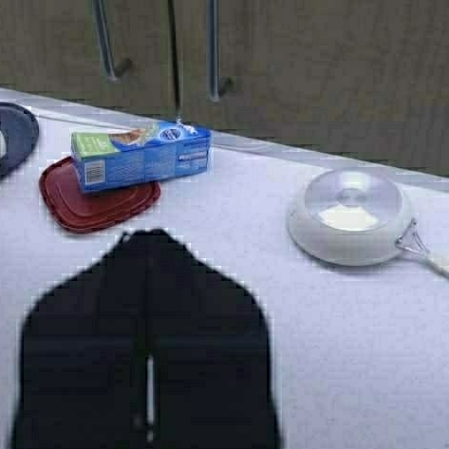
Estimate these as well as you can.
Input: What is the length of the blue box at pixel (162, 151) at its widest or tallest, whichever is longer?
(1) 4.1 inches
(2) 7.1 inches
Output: 2
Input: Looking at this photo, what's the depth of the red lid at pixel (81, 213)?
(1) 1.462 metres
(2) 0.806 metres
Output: 2
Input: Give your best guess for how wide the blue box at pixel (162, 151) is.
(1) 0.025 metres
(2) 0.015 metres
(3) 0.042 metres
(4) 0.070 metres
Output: 4
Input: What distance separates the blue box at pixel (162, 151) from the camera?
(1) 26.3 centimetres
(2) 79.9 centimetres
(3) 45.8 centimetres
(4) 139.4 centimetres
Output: 2
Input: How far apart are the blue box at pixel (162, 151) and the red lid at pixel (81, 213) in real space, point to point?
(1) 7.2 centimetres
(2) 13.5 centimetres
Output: 2
